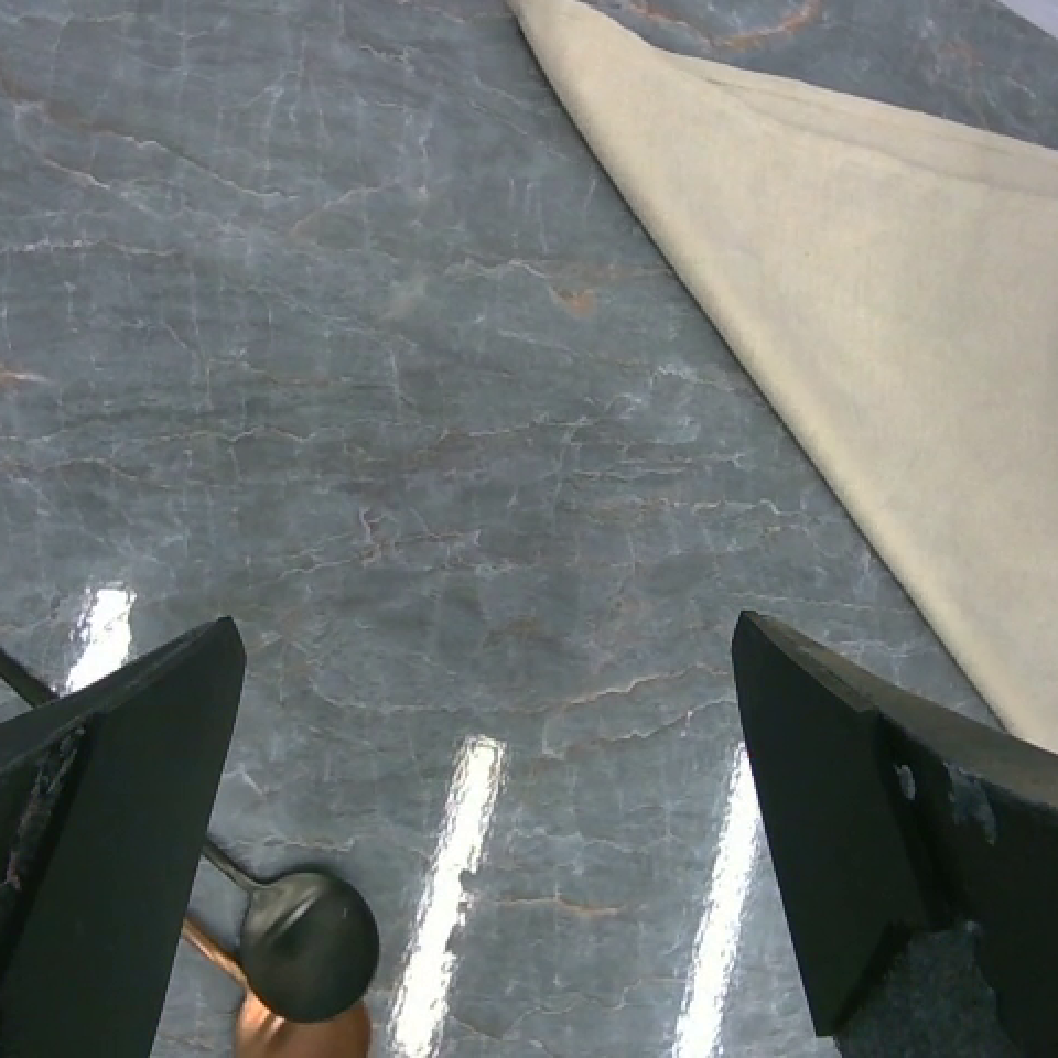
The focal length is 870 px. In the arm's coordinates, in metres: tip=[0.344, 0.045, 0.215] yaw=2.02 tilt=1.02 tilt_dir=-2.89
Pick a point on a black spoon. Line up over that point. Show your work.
Black spoon: at (309, 946)
Going straight down, the gripper lands at: (334, 634)
Gap right in the picture ≈ -0.009 m
Gap up in the picture ≈ -0.113 m
Picture right, in the arm's axes = (cos(yaw), sin(yaw)) = (cos(2.02), sin(2.02)) = (-0.434, 0.901)
Picture up, in the arm's axes = (-sin(yaw), cos(yaw)) = (-0.901, -0.434)
Move = gap right × picture right + gap up × picture up = -0.009 × (-0.434, 0.901) + (-0.113) × (-0.901, -0.434) = (0.106, 0.041) m
Goal = tip + move = (0.344, 0.045) + (0.106, 0.041) = (0.450, 0.086) m
Distance to move = √(0.106² + 0.041²) = 0.114 m
Lined up before the move (within 0.02 m)? 0.114 ≥ 0.02, so no
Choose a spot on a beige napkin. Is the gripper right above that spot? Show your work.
Beige napkin: at (951, 298)
Going straight down, the gripper lands at: (334, 634)
Gap right in the picture ≈ 0.320 m
Gap up in the picture ≈ 0.175 m
Picture right, in the arm's axes = (cos(yaw), sin(yaw)) = (cos(2.02), sin(2.02)) = (-0.434, 0.901)
Picture up, in the arm's axes = (-sin(yaw), cos(yaw)) = (-0.901, -0.434)
Move = gap right × picture right + gap up × picture up = 0.320 × (-0.434, 0.901) + 0.175 × (-0.901, -0.434) = (-0.297, 0.212) m
Goal = tip + move = (0.344, 0.045) + (-0.297, 0.212) = (0.047, 0.257) m
Distance to move = √((-0.297)² + 0.212²) = 0.365 m
Lined up (within 0.02 m)? 0.365 ≥ 0.02, so no
